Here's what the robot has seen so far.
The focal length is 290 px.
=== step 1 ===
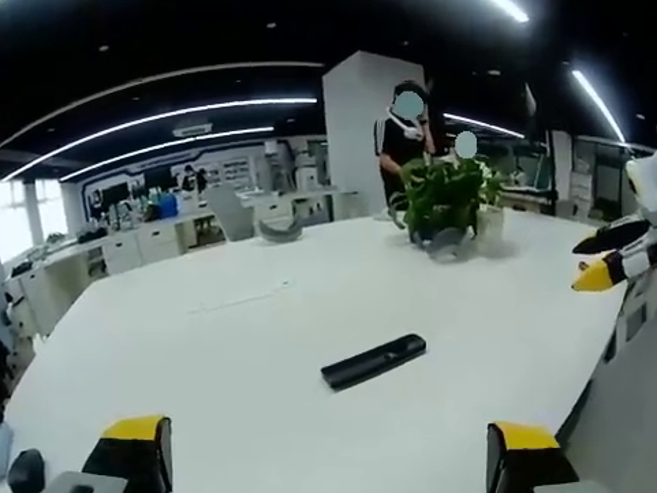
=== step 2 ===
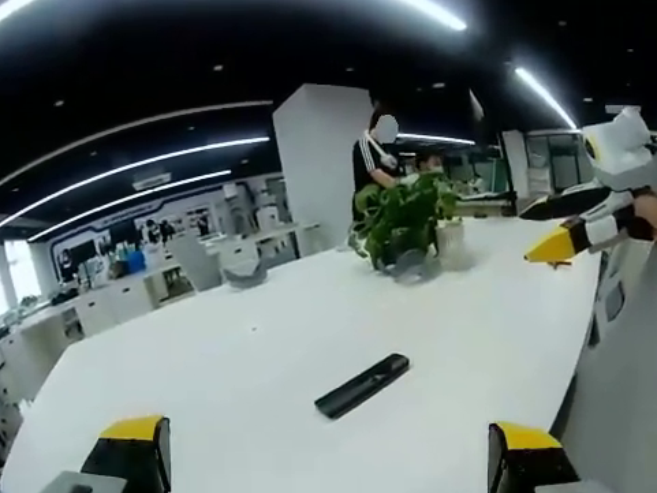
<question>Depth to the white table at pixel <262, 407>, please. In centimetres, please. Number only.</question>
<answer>35.5</answer>
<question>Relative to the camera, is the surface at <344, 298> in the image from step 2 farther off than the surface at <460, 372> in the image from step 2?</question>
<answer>Yes.</answer>
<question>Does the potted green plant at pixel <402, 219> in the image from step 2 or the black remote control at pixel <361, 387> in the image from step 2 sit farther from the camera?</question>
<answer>potted green plant</answer>
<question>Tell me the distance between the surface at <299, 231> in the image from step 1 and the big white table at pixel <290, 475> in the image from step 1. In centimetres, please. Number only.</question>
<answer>94.5</answer>
